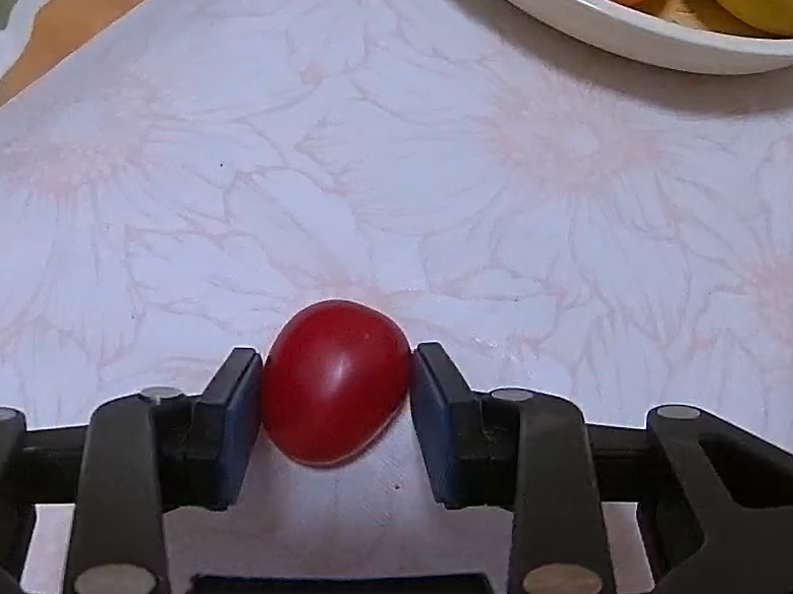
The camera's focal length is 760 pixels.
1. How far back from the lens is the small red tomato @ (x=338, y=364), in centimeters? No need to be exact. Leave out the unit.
15
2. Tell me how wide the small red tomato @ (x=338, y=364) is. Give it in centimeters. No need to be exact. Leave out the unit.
3
